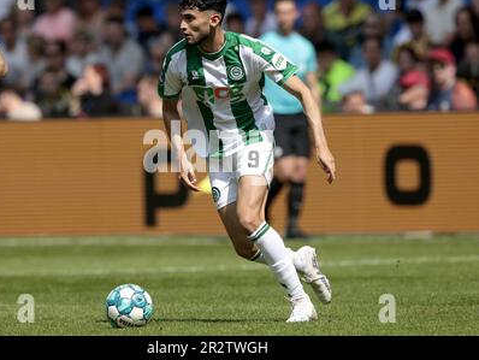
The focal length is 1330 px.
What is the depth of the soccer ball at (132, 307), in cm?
858.6
